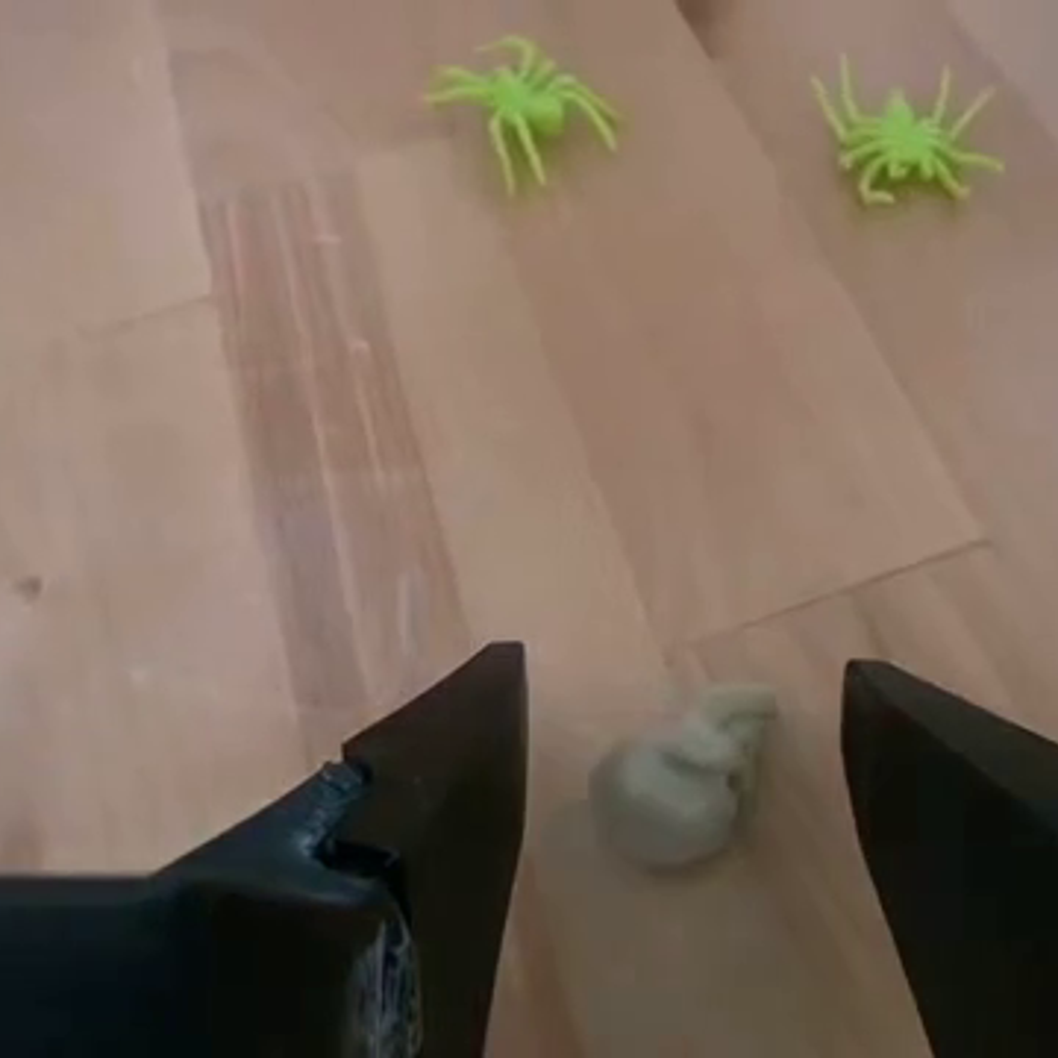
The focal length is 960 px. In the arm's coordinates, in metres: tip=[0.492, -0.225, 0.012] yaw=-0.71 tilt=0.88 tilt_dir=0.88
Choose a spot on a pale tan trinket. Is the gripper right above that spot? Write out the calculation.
Pale tan trinket: at (683, 792)
Going straight down, the gripper lands at: (679, 730)
Error right in the image ≈ 0.000 m
Error up in the image ≈ -0.008 m
Image right, in the arm's axes = (cos(yaw), sin(yaw)) = (cos(-0.71), sin(-0.71)) = (0.758, -0.652)
Image up, in the arm's axes = (-sin(yaw), cos(yaw)) = (0.652, 0.758)
Move = error right × image right + error up × image up = 0.000 × (0.758, -0.652) + (-0.008) × (0.652, 0.758) = (-0.005, -0.006) m
Goal = tip + move = (0.492, -0.225) + (-0.005, -0.006) = (0.487, -0.231) m
Length of the move = √((-0.005)² + (-0.006)²) = 0.008 m
Lined up (within 0.02 m)? 0.008 < 0.02, so yes
